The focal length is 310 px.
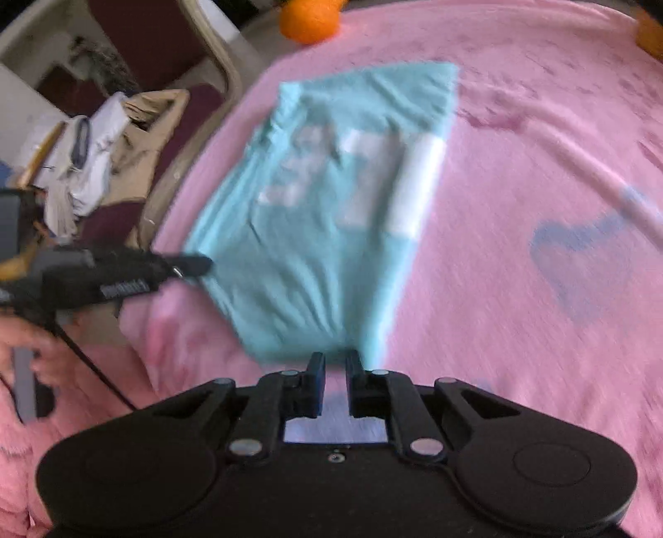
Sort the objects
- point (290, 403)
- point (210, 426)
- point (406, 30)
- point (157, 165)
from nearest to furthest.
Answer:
point (210, 426), point (290, 403), point (406, 30), point (157, 165)

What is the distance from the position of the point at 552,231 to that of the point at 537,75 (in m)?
0.155

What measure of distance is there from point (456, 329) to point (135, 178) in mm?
423

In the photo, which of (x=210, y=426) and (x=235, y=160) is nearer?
(x=210, y=426)

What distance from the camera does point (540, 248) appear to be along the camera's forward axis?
12.8cm

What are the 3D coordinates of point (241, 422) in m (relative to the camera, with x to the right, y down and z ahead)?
(-0.023, 0.032, 0.065)

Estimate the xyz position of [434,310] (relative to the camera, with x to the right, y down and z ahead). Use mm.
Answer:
(47, 11, 145)

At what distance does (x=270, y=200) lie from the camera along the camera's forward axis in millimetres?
232

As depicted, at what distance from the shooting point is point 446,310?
0.465ft

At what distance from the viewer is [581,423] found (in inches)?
3.67

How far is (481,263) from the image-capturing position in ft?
0.464

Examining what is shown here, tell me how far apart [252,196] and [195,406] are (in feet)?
0.674

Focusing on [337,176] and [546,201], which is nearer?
[546,201]

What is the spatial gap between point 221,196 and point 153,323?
13.5 centimetres

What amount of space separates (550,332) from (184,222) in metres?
0.335

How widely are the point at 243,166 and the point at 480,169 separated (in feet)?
0.677

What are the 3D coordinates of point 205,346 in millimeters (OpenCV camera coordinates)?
(-98, 44, 210)

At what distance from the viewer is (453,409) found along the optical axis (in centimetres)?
7.1

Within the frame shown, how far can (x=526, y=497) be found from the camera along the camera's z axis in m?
0.037

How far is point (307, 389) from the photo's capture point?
3.74 inches

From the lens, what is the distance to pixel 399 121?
20.4 centimetres

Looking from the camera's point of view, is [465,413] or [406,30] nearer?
[465,413]

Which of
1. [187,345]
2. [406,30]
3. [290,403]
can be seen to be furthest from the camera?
[406,30]
